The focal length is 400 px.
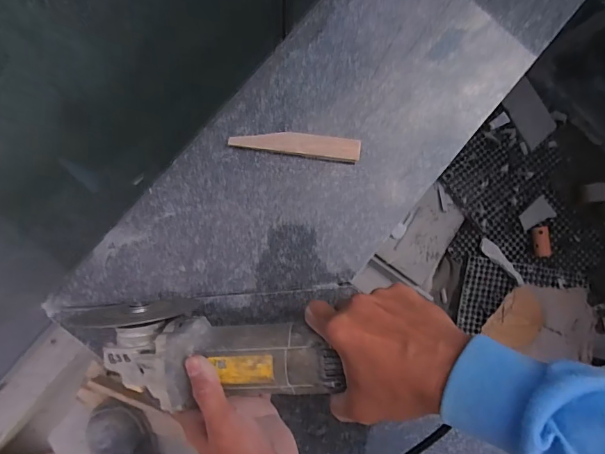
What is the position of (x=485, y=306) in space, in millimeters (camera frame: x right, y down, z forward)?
(709, 306, 1543)

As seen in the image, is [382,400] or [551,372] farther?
[382,400]

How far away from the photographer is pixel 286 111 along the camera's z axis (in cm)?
42.8

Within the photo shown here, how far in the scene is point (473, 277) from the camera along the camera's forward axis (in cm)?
154.8

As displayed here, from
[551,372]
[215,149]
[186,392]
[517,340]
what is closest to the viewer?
[551,372]

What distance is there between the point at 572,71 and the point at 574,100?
0.398 ft

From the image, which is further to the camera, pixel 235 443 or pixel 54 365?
pixel 54 365

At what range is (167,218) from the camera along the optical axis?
0.414 metres

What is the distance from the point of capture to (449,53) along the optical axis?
44.2 centimetres

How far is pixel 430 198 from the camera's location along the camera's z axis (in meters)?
1.521

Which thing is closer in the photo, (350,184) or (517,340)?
(350,184)

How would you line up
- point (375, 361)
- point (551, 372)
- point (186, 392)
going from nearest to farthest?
1. point (551, 372)
2. point (375, 361)
3. point (186, 392)

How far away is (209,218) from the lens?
0.416 metres

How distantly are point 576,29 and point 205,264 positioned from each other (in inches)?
61.23

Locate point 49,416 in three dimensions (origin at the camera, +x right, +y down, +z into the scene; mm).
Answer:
(-886, 660, 1394)

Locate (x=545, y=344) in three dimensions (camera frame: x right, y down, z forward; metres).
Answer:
(0.909, 0.438, 1.491)

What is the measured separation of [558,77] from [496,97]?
4.616ft

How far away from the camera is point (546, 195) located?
1.592 meters

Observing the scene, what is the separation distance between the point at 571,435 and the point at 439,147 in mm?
298

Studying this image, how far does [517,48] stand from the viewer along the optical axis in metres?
0.443

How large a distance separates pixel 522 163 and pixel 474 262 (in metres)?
0.444

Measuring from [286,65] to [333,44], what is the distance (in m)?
0.057

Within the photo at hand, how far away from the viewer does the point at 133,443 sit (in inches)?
29.57
